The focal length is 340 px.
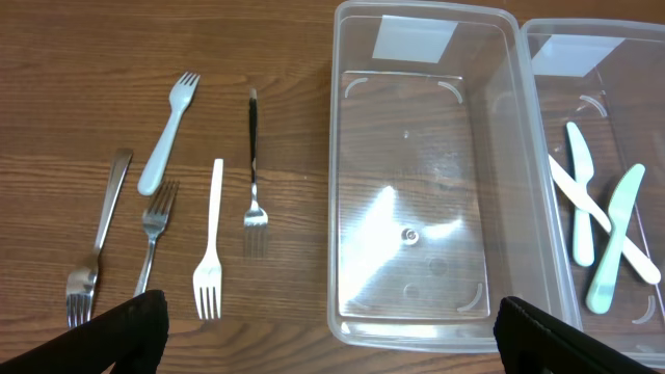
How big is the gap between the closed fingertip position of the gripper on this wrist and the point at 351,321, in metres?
0.260

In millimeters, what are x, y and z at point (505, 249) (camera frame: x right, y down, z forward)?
(184, 66, 359)

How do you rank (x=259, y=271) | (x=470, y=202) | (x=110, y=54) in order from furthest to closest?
(x=110, y=54)
(x=470, y=202)
(x=259, y=271)

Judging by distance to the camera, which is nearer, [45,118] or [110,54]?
[45,118]

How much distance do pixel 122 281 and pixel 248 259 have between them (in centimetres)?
12.6

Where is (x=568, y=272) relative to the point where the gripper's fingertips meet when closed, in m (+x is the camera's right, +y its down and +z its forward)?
(0.188, 0.034, 0.170)

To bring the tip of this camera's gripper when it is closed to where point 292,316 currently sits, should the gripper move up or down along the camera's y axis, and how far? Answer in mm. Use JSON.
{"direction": "down", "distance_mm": 93}

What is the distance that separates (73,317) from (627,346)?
0.549 metres

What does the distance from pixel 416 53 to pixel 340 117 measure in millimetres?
116

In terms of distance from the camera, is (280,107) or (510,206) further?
(280,107)

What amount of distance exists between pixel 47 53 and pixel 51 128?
0.346 ft

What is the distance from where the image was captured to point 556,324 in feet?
0.243

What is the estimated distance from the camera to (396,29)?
14.19 inches

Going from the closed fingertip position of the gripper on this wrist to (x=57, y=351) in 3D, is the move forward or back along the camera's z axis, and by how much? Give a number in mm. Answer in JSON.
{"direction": "back", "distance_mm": 35}

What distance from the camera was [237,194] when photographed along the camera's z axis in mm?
367

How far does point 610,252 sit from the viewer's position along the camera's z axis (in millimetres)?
353

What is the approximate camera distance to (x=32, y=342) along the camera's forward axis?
31.2 centimetres

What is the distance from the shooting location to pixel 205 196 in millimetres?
364

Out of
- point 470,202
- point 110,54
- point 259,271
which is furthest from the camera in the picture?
point 110,54

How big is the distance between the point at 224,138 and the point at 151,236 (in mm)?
130

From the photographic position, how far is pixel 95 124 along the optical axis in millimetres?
382

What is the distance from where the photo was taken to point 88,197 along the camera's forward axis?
35.6cm

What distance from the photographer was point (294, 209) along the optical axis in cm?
36.6

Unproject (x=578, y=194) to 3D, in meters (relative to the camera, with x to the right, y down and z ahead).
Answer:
(0.273, 0.007, 0.373)

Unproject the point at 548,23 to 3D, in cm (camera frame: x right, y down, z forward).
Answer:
(21.8, -16.8, 34.1)

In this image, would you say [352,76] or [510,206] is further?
[352,76]

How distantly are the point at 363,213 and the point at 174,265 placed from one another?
202 millimetres
